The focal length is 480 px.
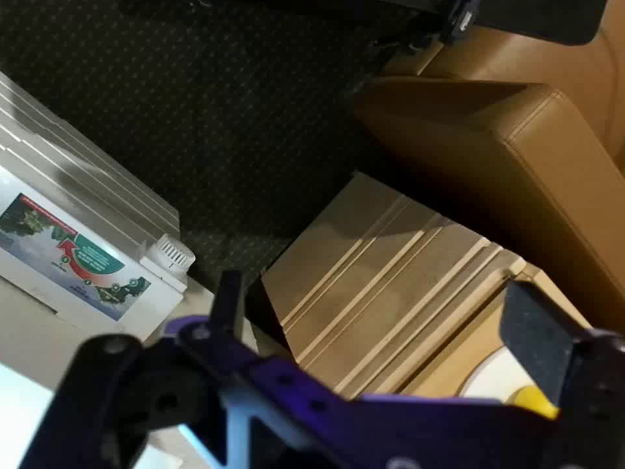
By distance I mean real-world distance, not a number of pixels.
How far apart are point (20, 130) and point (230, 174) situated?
569 mm

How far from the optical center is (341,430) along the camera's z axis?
0.078 metres

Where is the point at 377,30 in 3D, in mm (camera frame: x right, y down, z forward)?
(163, -514, 1218)

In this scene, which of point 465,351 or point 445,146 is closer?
point 465,351

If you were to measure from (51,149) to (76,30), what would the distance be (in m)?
0.452

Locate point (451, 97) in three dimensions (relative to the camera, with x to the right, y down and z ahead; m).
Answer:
(0.216, -0.214, 0.759)

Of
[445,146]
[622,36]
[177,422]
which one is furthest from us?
[622,36]

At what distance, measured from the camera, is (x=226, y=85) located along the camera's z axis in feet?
3.877

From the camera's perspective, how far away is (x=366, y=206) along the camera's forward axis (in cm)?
109.9

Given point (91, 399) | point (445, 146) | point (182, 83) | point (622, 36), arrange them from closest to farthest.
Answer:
1. point (91, 399)
2. point (445, 146)
3. point (622, 36)
4. point (182, 83)

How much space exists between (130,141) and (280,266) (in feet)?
1.596

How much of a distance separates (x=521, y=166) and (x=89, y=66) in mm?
955

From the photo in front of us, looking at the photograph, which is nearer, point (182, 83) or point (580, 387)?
point (580, 387)

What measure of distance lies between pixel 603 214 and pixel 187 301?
2.578 ft

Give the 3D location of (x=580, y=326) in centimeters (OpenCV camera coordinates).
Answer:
(7.2, 2.5, 13.3)

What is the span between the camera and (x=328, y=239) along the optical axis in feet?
3.718

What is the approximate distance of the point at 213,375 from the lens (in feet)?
0.326

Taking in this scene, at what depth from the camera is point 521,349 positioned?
0.151 m

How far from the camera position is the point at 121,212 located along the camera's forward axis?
76.2cm

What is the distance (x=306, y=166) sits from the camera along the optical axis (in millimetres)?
1280

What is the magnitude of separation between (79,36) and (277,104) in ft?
1.568

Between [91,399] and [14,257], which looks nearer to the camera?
[91,399]

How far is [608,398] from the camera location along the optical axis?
0.305 feet
